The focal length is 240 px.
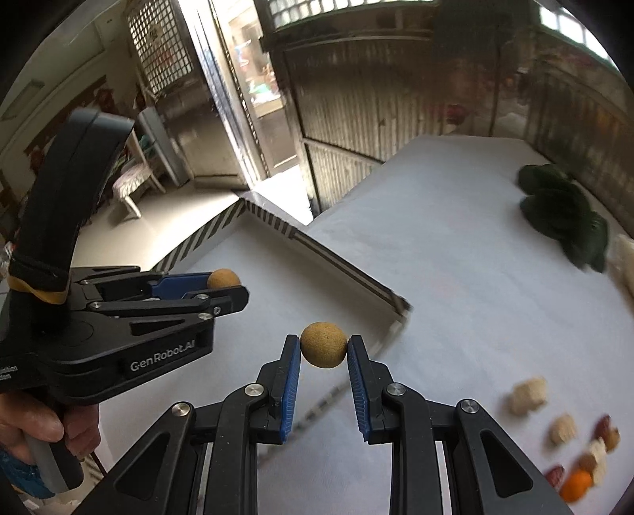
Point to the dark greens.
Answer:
[563,214]

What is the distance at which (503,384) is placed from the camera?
13.1 cm

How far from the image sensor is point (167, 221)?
1.851m

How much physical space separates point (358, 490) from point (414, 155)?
405mm

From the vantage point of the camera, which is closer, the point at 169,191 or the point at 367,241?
the point at 367,241

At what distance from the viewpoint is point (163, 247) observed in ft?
5.354

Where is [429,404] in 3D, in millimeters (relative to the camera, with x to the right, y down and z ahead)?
(39, 43, 72)

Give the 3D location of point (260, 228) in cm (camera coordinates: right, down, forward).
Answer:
(-6.4, -5.8, 25.7)

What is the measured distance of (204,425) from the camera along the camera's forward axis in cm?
6.3

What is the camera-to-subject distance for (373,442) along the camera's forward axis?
0.215 ft

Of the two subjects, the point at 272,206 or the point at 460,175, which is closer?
the point at 460,175

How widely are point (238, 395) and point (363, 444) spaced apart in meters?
0.107

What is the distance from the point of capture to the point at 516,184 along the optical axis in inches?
9.78

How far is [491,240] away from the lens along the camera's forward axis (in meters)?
0.206

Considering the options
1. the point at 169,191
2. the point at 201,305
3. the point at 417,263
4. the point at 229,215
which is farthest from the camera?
the point at 169,191

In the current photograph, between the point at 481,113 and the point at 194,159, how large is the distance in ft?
7.281

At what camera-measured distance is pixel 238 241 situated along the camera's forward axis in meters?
0.258

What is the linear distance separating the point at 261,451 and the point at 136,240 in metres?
2.444
